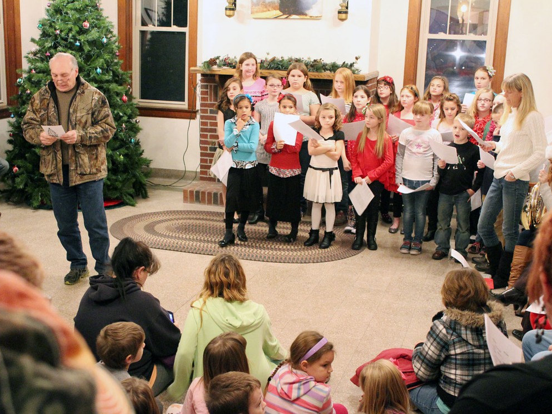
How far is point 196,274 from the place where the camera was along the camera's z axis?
16.6ft

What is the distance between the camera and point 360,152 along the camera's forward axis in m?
5.83

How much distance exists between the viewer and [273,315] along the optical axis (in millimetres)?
4297

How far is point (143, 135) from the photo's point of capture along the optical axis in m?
8.69

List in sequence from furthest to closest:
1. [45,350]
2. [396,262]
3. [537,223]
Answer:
1. [396,262]
2. [537,223]
3. [45,350]

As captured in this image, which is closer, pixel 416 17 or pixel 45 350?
pixel 45 350

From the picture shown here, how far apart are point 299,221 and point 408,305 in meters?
1.92

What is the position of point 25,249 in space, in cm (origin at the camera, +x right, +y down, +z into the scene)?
(-40, 7, 104)

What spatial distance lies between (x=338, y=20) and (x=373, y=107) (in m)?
2.12

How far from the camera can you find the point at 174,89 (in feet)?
28.0

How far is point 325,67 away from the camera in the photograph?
7.07m

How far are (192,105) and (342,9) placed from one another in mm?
2339

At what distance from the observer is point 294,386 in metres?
2.74

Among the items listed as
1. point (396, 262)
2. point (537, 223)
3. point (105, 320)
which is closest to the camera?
point (105, 320)

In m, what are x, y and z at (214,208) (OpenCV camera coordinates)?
(-0.69, 0.02, 7.26)

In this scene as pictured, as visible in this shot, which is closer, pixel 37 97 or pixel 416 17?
pixel 37 97

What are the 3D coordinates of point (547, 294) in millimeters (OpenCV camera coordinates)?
(494, 159, 1174)

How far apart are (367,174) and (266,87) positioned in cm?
148

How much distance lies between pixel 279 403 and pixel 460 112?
4461 millimetres

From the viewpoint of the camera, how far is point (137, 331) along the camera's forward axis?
8.77ft

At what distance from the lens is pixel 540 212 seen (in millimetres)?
4442

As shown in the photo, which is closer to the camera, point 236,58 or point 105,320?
point 105,320

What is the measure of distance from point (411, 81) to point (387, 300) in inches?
154
